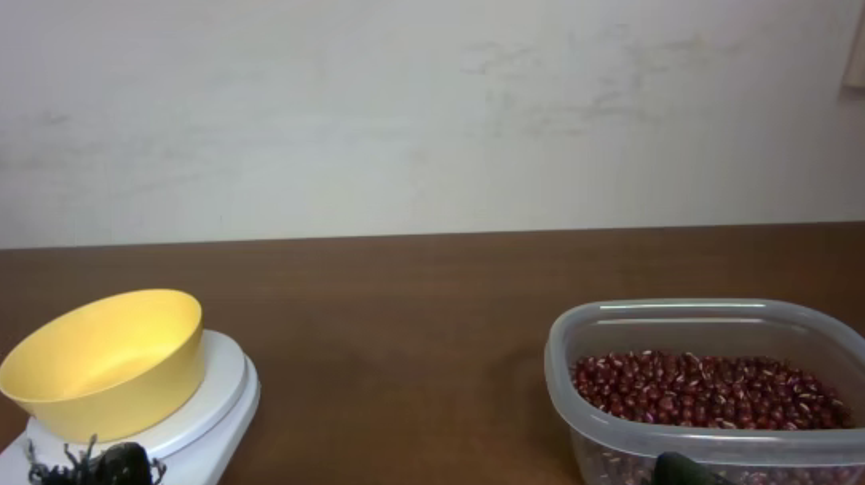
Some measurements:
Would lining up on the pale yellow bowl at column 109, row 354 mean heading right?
no

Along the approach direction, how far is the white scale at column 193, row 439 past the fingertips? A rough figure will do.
~18 centimeters

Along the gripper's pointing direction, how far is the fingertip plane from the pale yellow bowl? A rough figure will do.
~25 centimeters

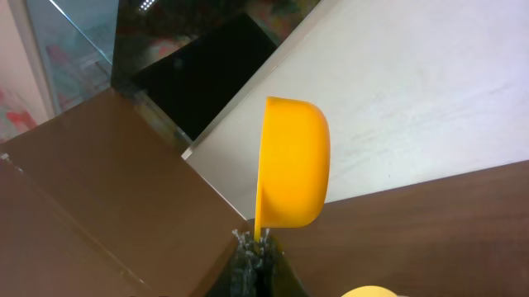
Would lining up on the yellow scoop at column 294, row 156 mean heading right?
yes

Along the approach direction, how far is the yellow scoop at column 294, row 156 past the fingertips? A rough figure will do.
~2 centimeters

